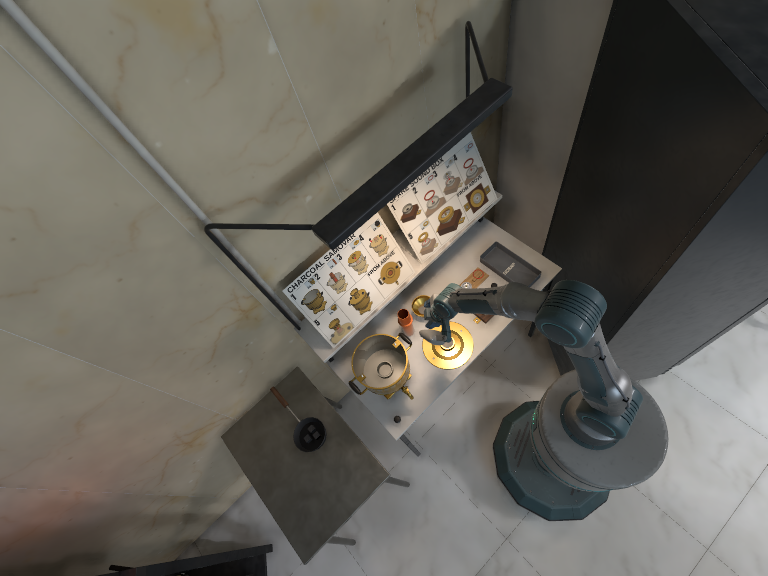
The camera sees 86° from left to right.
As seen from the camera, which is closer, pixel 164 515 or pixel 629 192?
pixel 629 192

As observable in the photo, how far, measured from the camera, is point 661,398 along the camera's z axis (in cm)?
211.4

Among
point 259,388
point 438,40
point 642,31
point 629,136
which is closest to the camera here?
point 642,31

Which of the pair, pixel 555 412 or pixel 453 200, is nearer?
pixel 555 412

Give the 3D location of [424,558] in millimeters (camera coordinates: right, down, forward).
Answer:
(194, 1293, 1978)

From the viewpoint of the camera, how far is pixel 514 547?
6.352ft

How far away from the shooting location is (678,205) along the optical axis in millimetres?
969

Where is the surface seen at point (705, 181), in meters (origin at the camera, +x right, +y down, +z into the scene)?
(0.673, -0.223, 0.867)

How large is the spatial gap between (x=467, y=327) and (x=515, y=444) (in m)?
0.701

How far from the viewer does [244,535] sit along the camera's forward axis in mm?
2168

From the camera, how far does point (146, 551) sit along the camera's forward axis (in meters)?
1.901

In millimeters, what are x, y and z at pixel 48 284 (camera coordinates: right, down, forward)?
(-714, -7, 880)

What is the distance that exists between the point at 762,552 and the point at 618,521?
55.7 cm

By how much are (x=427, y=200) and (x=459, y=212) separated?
0.160m

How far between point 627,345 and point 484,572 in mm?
1233

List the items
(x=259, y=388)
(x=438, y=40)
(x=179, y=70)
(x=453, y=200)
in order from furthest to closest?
(x=259, y=388) > (x=453, y=200) > (x=438, y=40) > (x=179, y=70)

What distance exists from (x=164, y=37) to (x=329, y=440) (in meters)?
1.386

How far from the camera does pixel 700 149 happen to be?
86.2 centimetres

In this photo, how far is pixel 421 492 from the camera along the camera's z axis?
6.929ft

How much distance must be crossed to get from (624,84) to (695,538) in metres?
1.952

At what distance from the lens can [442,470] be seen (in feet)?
7.033

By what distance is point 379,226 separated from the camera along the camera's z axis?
4.753 feet

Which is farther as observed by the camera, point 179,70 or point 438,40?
point 438,40
